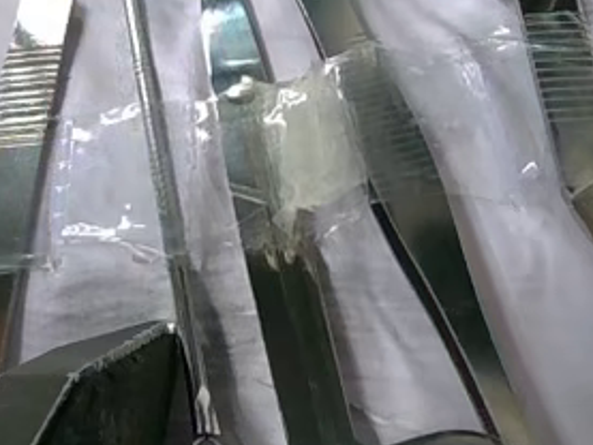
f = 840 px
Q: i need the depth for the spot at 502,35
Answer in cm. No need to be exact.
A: 14cm
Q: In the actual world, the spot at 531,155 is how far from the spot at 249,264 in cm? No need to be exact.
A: 4cm
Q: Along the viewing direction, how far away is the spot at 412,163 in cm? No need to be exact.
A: 12cm
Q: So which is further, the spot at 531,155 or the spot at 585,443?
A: the spot at 531,155
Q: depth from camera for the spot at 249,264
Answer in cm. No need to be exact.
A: 11cm
